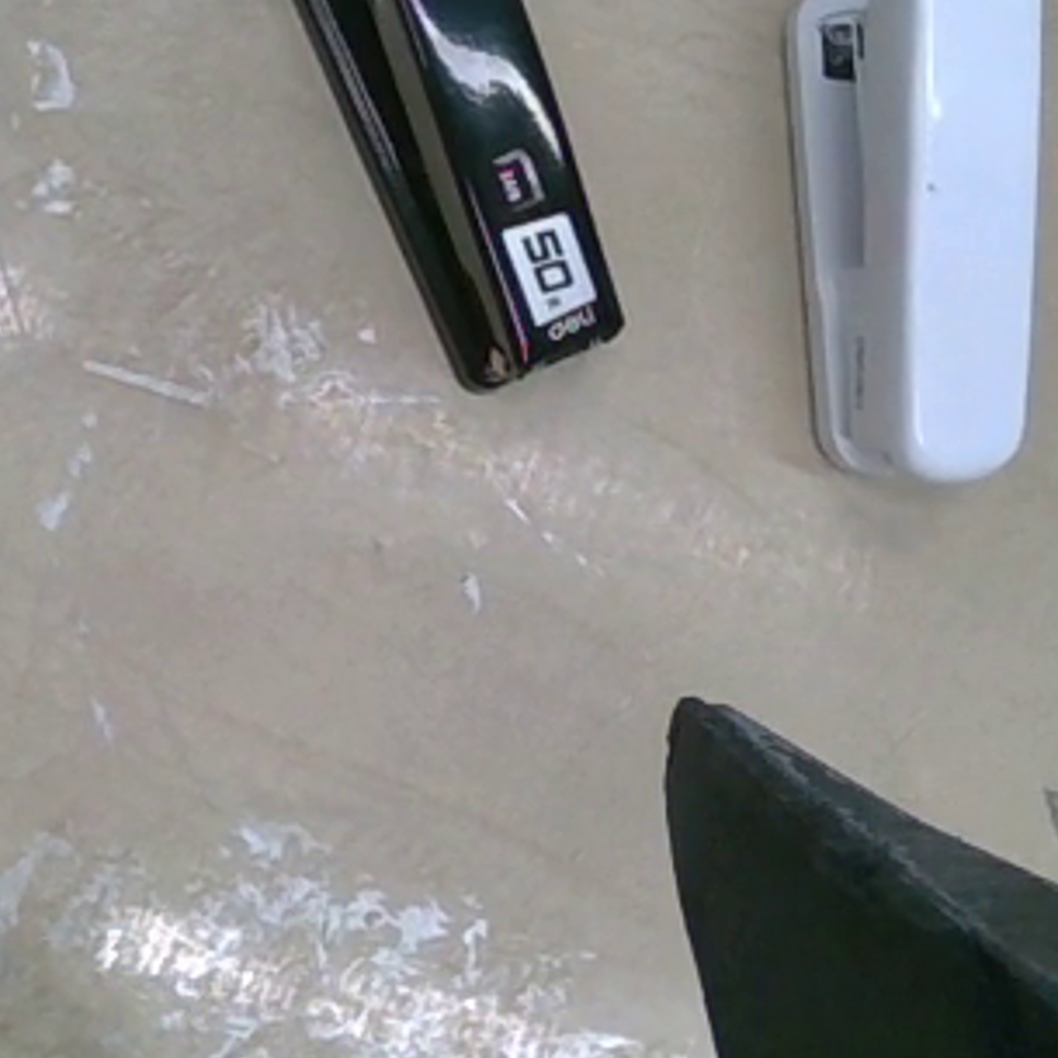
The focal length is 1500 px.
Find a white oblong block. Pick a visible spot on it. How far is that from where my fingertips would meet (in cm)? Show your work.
Where the fingertips would meet: at (234, 730), depth ~ 14.8 cm
White oblong block: at (914, 192), depth ~ 28.1 cm
Ahead = object depth - fingertip depth = 28.1 - 14.8 = 13.3 cm
Right of the fingertips ~ 12.1 cm
Down from the fingertips ~ -8.0 cm
Total distance = sqrt(ahead**2 + right**2 + down**2) = sqrt(13.3**2 + 12.1**2 + (-8.0)**2) = 19.7 cm
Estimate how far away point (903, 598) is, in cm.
33.2
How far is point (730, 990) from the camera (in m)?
0.125
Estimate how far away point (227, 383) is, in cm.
31.1
